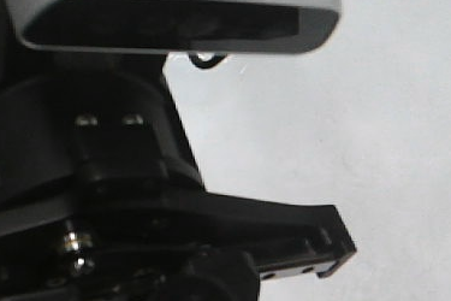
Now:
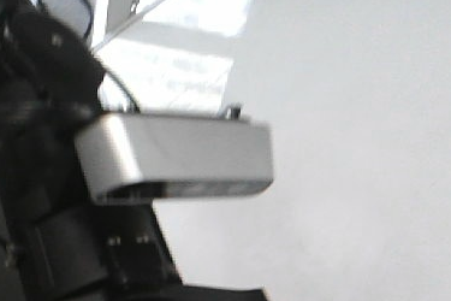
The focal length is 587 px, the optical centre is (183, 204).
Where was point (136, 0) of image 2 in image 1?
out of view
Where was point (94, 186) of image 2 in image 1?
moved
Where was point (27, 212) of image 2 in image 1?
moved
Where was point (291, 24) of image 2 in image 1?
out of view
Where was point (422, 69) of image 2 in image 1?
out of view
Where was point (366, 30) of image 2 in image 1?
out of view
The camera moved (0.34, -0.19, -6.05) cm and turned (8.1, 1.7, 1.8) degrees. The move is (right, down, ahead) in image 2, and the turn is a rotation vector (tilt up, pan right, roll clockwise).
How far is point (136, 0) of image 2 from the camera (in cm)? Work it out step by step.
Match in image 1: out of view, so can't triangulate
Depth ≈ 97.8 cm
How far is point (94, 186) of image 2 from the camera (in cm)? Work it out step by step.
Match in image 1: it moved, so can't triangulate
Depth ≈ 19.6 cm
